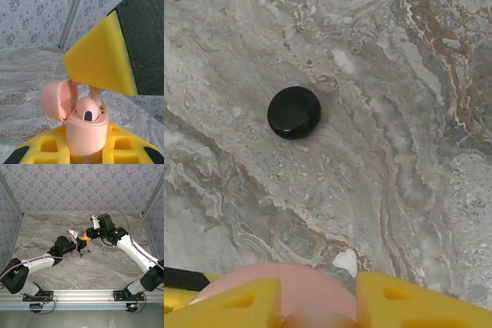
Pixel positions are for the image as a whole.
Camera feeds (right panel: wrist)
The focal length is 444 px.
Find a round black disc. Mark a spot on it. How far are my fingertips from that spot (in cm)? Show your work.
Where the fingertips would meet: at (318, 295), depth: about 9.4 cm
Round black disc: at (292, 112), depth: about 38.7 cm
Ahead = object depth - fingertip depth = 38.7 - 9.4 = 29.3 cm
Right of the fingertips: about -2.0 cm
Down from the fingertips: about -4.8 cm
Distance = sqrt(ahead^2 + right^2 + down^2) = sqrt(29.3^2 + (-2.0)^2 + (-4.8)^2) = 29.8 cm
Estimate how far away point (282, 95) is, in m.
0.396
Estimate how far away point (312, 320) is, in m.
0.089
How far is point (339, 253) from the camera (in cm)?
34.8
